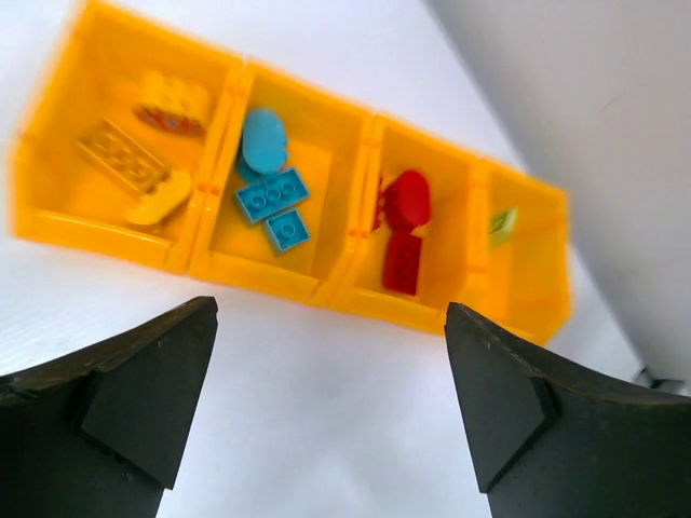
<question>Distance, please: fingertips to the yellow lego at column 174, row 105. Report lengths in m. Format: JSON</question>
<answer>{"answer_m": 0.283}</answer>
